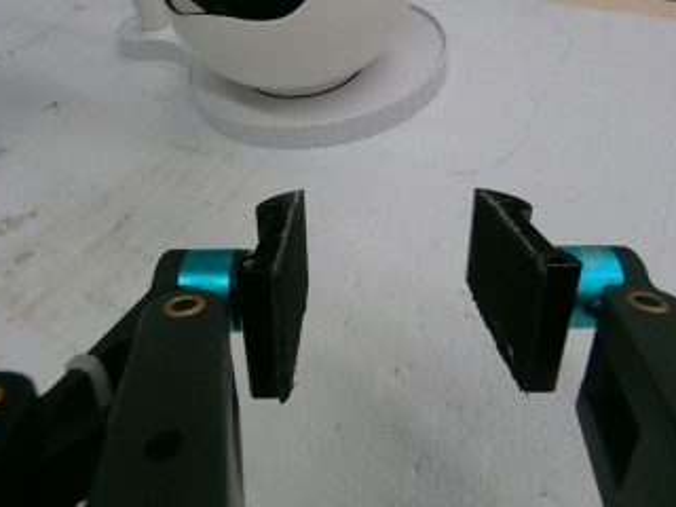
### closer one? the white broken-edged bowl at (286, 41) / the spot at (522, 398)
the spot at (522, 398)

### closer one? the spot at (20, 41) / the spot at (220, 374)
the spot at (220, 374)

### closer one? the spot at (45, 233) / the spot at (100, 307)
the spot at (100, 307)

